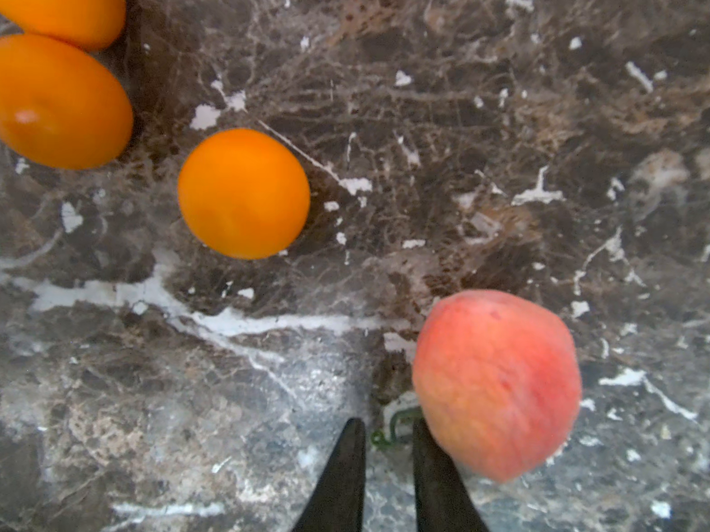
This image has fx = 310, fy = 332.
What left/right and up/down correction puts the green stem located at 391,433 dead ahead of the jaws?
Answer: 0.0 inches to the right / 0.4 inches down
find the forward offset of the green stem located at 391,433 from the fingertips along the tool axis
Answer: 0.3 inches
